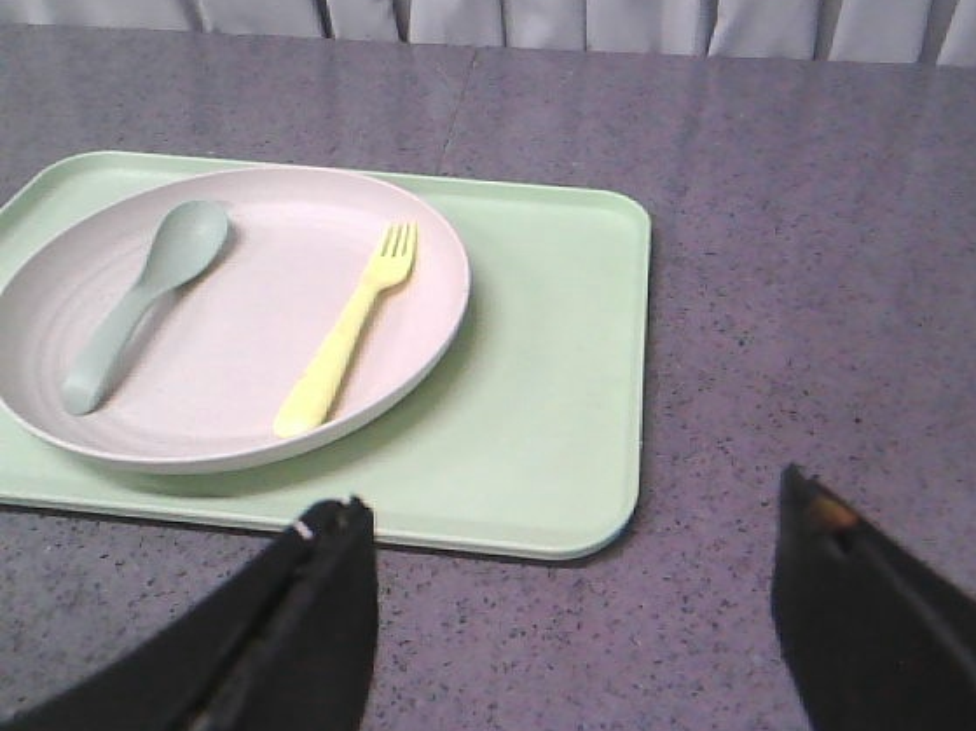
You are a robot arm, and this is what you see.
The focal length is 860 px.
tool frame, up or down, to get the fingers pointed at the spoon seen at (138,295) Down.
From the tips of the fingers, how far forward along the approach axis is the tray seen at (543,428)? Approximately 25.5 cm.
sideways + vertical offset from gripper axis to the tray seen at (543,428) 0.9 cm to the left, 11.5 cm down.
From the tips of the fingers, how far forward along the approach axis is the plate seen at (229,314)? Approximately 32.6 cm.
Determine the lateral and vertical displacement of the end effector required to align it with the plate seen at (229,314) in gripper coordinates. 17.5 cm to the left, 8.6 cm down.
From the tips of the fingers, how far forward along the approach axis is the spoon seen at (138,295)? Approximately 32.7 cm.
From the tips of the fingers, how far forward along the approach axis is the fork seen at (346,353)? Approximately 28.7 cm.
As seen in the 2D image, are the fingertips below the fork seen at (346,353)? Yes.
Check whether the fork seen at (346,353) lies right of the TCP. No.
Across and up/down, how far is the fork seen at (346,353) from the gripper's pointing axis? 10.6 cm to the left, 9.1 cm down.
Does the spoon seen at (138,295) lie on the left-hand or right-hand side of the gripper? Left.
